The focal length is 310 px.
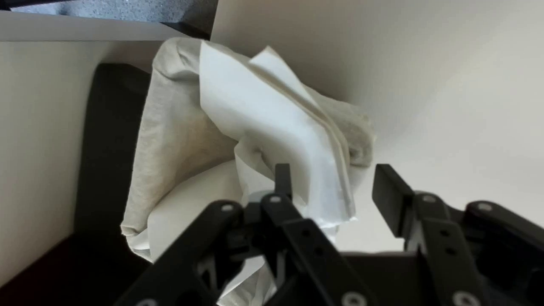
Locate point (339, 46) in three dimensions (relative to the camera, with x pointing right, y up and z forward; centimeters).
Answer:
(5.0, 8.2, 23.8)

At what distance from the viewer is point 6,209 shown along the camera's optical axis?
0.611 meters

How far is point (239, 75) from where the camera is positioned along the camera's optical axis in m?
0.157

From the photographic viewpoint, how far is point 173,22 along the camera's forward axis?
1.022m

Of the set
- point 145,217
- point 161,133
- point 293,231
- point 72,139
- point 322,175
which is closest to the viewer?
point 293,231

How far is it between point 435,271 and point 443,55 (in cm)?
18.9

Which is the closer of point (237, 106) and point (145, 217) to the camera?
point (237, 106)

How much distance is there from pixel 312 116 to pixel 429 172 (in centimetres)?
14.6

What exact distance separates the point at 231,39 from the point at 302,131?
0.140 meters

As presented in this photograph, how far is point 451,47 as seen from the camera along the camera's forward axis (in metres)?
0.216

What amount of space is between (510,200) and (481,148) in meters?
0.047

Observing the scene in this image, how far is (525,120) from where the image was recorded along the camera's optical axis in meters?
0.216

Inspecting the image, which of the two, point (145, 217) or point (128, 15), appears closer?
point (145, 217)

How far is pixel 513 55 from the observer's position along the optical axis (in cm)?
20.7

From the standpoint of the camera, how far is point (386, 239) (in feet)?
0.921

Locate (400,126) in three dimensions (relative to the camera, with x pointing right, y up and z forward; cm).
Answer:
(9.9, 2.1, 24.4)

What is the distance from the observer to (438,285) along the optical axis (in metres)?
0.073

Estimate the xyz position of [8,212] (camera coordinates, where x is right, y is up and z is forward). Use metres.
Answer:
(-0.525, -0.115, 0.619)

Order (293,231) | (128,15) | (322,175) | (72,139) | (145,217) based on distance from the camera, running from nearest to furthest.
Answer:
1. (293,231)
2. (322,175)
3. (145,217)
4. (72,139)
5. (128,15)

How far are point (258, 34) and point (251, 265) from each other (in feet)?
0.586

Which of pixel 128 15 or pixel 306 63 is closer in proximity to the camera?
pixel 306 63

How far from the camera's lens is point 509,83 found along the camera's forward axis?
212 millimetres

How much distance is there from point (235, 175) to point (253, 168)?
37 millimetres
